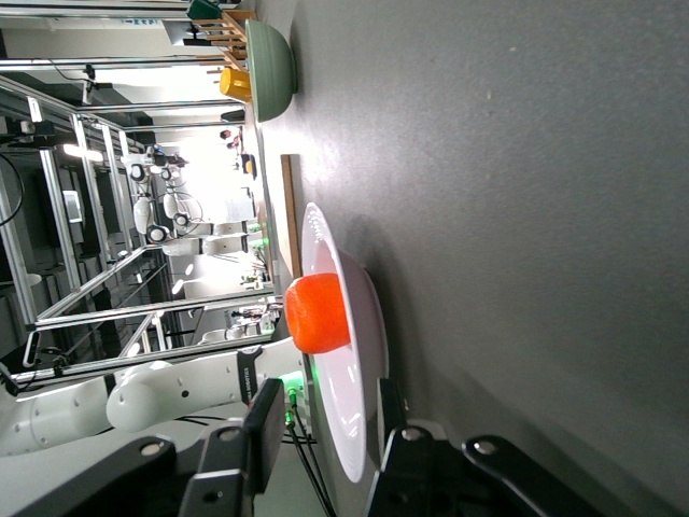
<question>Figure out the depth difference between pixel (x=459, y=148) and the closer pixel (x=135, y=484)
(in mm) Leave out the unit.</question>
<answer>70</answer>
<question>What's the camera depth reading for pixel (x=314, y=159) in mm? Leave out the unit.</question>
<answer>498</answer>
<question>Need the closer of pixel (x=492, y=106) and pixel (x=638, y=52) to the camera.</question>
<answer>pixel (x=638, y=52)</answer>
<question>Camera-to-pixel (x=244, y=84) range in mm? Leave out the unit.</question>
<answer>986</answer>
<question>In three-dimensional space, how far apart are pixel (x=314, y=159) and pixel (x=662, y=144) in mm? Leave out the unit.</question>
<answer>434</answer>
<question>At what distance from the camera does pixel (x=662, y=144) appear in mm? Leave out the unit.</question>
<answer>88</answer>
